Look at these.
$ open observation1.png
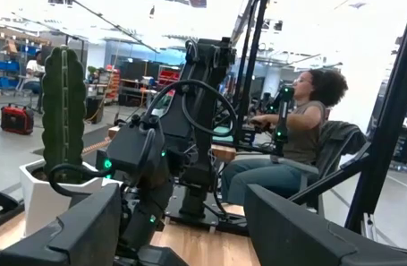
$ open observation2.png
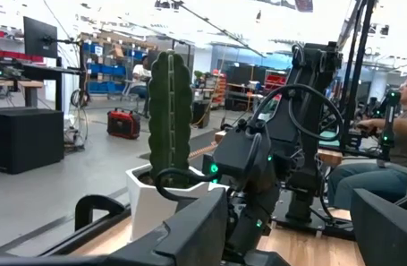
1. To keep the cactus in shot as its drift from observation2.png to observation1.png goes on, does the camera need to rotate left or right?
Left.
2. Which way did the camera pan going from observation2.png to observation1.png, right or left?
Right.
